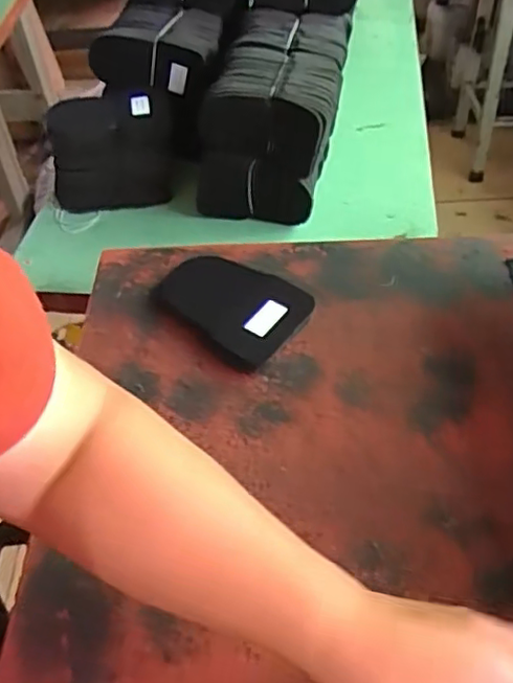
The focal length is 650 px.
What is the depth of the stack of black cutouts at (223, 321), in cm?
63.7
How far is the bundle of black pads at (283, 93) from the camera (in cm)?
84.6
